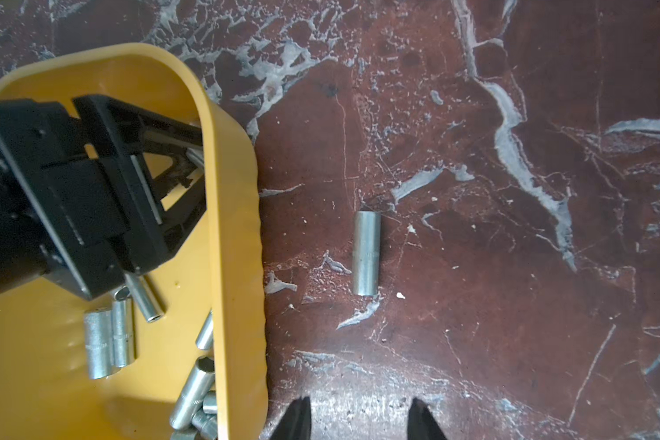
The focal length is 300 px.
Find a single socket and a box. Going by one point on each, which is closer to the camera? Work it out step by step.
Single socket: pixel (366, 254), depth ≈ 18.0 cm
Box: pixel (237, 260), depth ≈ 16.0 cm
Compare the depths: 16.0 < 18.0
Closer: box
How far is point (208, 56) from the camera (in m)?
0.214
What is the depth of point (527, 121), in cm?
17.3
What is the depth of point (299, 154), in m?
0.202
